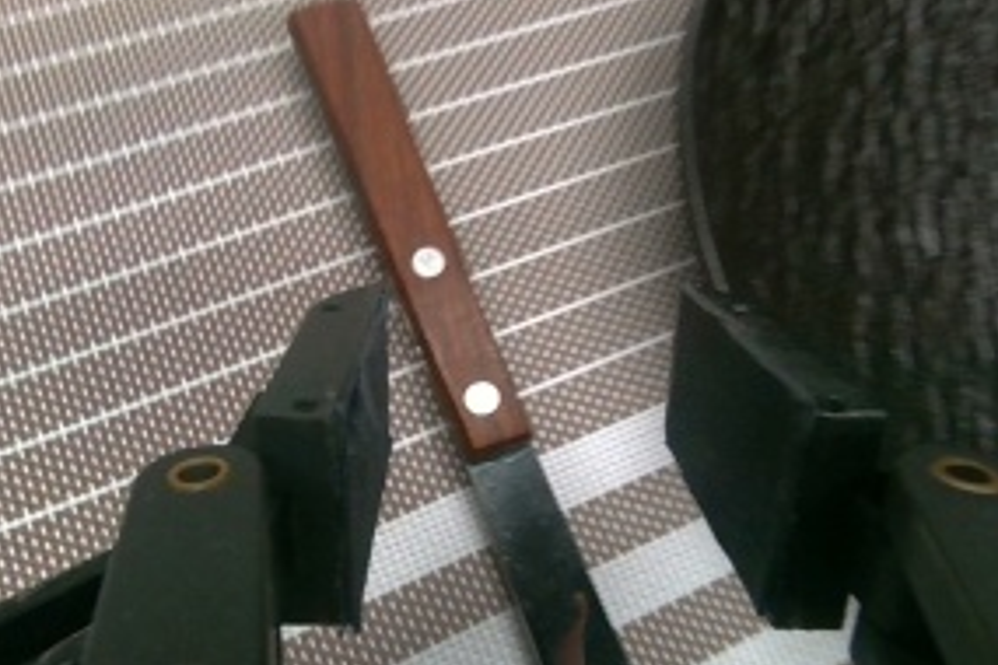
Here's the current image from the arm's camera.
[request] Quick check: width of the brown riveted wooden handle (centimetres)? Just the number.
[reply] 1.4
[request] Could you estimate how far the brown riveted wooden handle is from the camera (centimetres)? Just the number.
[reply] 15.2
